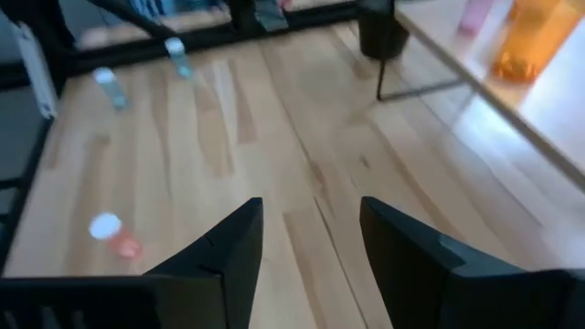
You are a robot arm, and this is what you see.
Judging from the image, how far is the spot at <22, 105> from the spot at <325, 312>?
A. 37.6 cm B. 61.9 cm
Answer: B
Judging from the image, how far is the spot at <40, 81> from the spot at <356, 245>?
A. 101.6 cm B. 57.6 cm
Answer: B
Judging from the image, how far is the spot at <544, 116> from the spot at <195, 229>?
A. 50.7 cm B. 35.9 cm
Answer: B
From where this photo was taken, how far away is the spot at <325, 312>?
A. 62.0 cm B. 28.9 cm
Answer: B
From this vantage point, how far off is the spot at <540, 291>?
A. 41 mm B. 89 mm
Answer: A
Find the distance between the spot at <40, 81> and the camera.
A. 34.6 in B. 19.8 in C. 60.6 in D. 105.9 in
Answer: B
